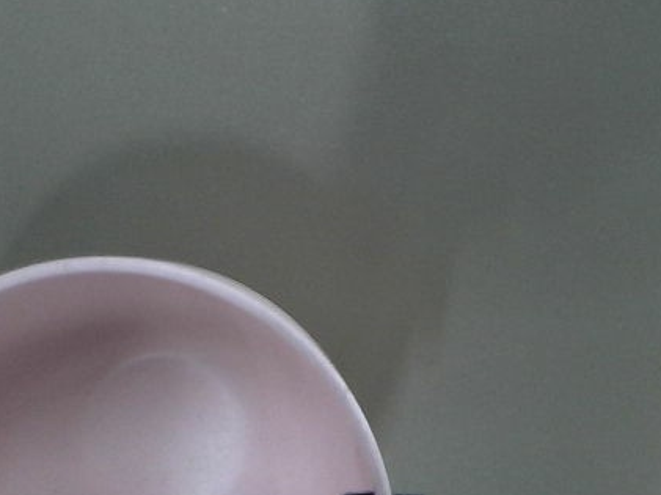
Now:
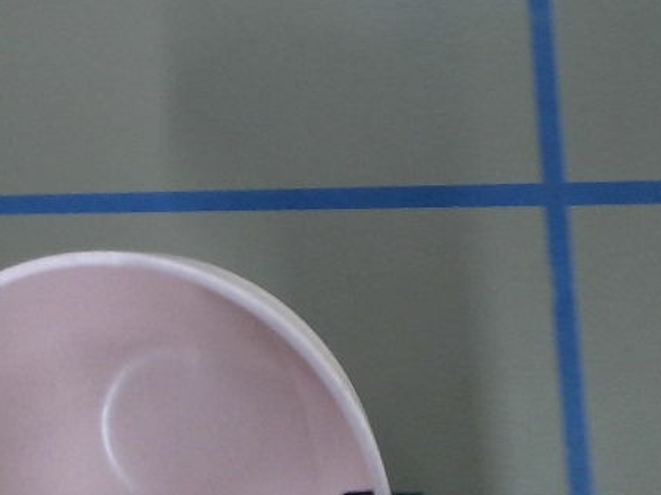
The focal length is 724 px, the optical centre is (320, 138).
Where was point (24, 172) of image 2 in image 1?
out of view
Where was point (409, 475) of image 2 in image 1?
out of view
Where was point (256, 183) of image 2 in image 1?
out of view
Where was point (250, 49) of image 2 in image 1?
out of view
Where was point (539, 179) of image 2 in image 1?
out of view
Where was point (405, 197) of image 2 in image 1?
out of view
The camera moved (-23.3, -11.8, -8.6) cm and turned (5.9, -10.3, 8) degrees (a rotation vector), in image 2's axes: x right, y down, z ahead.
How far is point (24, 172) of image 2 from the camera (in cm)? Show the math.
Same point in image 1: out of view, so can't triangulate
Depth by eye ≈ 38.5 cm
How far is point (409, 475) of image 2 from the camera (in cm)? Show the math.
Same point in image 1: out of view, so can't triangulate
Depth by eye ≈ 33.3 cm
